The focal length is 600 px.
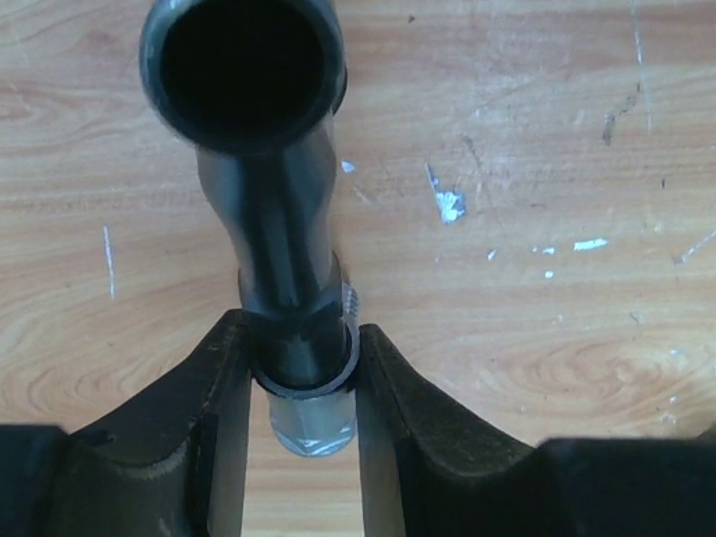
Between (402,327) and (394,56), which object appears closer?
(394,56)

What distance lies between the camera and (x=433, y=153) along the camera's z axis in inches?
6.00

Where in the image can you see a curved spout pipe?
(280, 219)

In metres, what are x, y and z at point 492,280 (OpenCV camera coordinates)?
(0.037, 0.003, 0.173)

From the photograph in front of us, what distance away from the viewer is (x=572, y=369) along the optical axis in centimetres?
19.1

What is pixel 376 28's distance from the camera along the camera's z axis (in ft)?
0.447

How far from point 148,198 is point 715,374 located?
17.9cm

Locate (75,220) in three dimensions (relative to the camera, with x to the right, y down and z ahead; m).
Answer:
(-0.076, -0.013, 0.154)

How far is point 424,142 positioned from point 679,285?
0.087m

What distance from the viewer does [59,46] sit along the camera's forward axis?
5.22 inches

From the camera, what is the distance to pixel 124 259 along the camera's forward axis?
0.529 feet

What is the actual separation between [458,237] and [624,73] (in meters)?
0.056

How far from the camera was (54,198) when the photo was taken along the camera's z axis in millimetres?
151

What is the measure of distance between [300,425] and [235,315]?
30 millimetres

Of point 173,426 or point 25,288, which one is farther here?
point 25,288

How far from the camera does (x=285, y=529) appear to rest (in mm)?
222

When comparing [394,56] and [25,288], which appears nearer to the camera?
[394,56]

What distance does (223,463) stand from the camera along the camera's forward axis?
0.087m
